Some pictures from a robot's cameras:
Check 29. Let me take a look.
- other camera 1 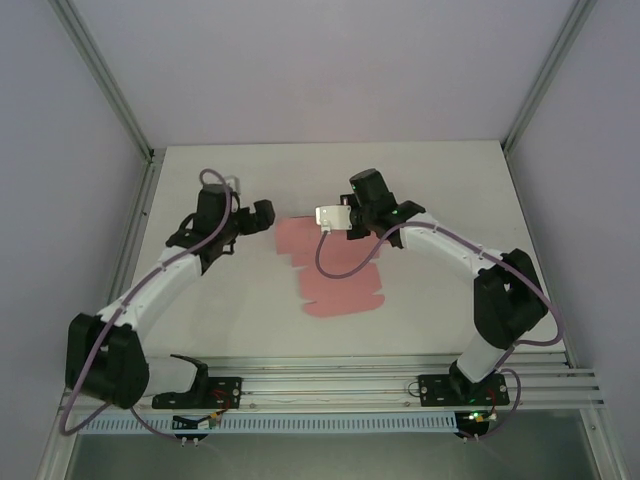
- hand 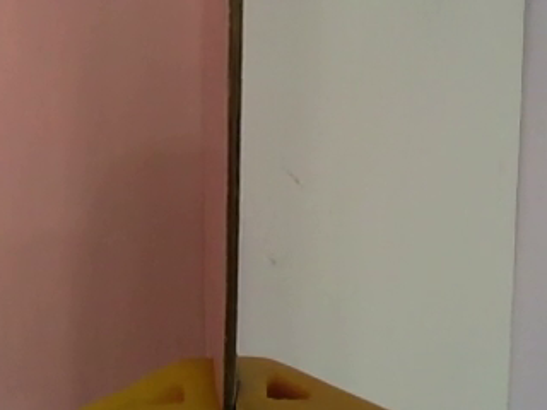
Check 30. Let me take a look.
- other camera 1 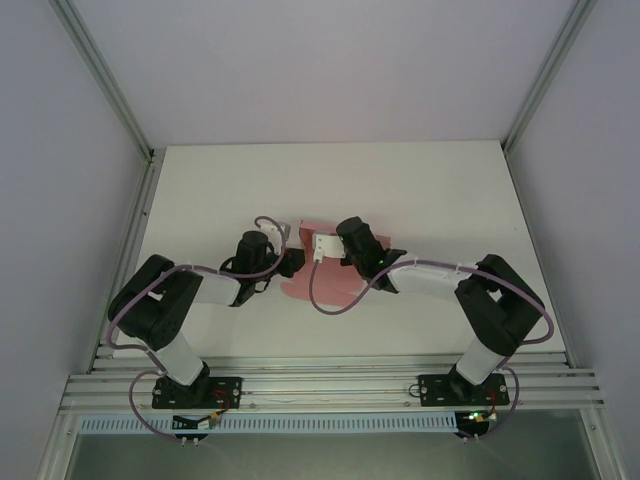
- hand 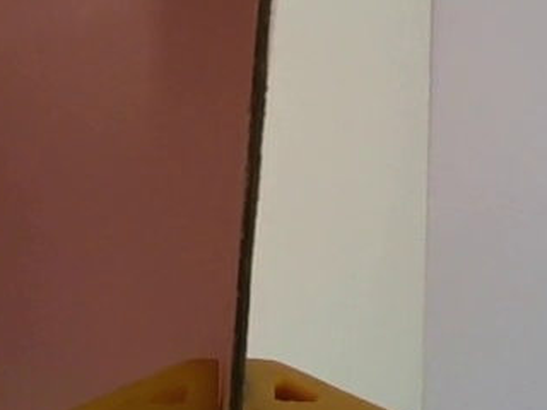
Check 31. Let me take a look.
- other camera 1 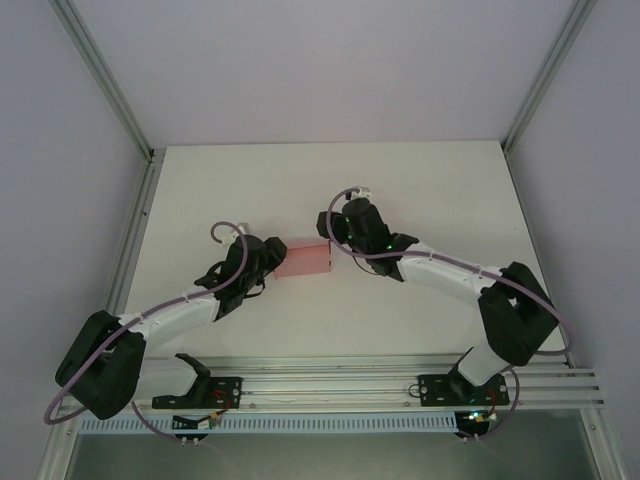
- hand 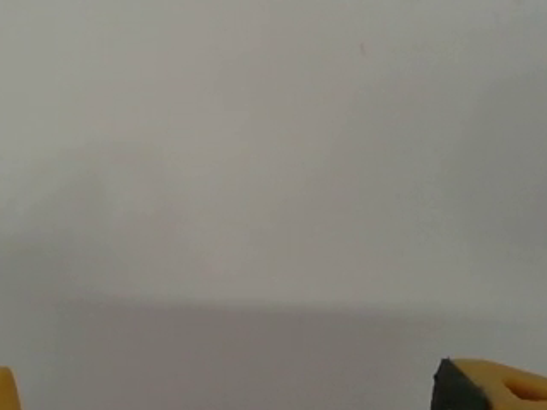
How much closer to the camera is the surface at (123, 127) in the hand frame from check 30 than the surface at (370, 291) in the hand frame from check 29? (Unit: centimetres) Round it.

26 cm

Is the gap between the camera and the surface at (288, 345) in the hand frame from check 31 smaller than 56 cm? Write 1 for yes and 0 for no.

1

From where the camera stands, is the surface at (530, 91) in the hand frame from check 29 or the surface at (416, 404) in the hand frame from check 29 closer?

the surface at (416, 404) in the hand frame from check 29

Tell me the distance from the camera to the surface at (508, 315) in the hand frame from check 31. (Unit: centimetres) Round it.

~23 cm

